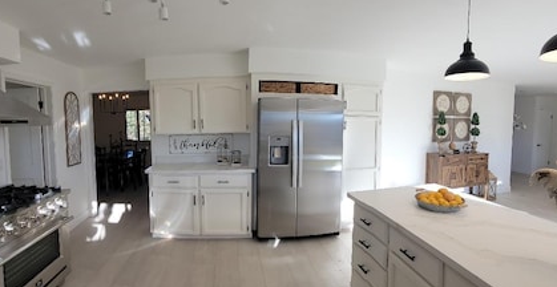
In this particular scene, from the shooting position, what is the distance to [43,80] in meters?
3.18

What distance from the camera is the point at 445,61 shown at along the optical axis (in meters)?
4.03

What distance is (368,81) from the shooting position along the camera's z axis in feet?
12.4

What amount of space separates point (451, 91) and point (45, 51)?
6.28m

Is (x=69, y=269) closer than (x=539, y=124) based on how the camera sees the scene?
Yes

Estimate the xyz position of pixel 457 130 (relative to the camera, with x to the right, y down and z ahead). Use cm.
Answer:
(337, -26, 539)

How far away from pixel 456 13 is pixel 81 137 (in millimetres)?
4781

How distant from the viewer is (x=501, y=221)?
5.77 ft

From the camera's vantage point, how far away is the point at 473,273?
119cm

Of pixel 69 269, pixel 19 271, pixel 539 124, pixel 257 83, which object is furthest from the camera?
pixel 539 124

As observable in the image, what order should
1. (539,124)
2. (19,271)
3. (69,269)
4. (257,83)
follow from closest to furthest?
(19,271) → (69,269) → (257,83) → (539,124)

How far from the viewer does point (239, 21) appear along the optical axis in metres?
2.40

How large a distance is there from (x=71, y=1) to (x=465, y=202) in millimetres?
3204

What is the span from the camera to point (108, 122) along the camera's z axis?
26.3 ft

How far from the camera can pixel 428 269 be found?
1.49m

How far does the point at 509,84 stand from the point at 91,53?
288 inches

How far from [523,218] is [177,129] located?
135 inches

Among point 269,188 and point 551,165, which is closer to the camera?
point 269,188

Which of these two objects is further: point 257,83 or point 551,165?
point 551,165

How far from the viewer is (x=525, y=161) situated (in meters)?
7.89

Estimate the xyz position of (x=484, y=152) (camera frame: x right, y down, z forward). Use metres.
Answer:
(4.11, 0.15, 5.77)

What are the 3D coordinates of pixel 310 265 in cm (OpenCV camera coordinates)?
(31, 124, 293)

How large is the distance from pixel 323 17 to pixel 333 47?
3.13 feet
